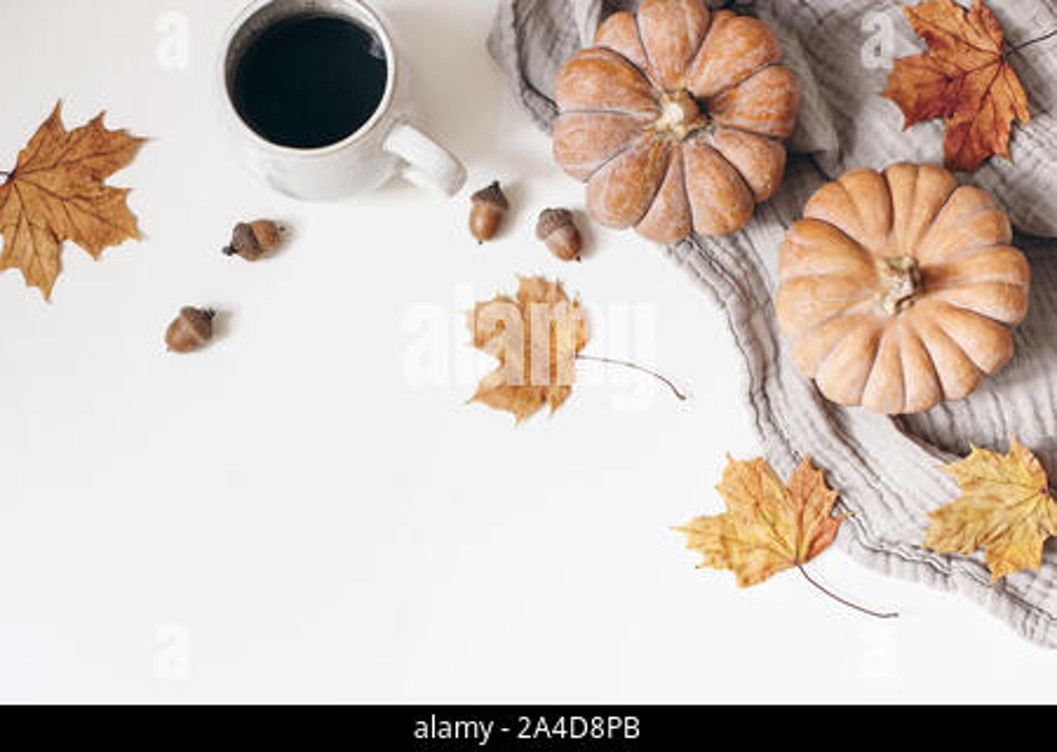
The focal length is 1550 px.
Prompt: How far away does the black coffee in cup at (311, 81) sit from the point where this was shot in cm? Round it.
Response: 79cm

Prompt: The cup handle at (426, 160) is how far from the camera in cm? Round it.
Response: 77cm

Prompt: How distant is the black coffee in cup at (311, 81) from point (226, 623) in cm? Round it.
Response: 30cm

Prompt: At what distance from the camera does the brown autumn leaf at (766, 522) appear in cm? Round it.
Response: 84cm

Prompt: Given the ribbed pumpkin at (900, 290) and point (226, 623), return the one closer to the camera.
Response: The ribbed pumpkin at (900, 290)

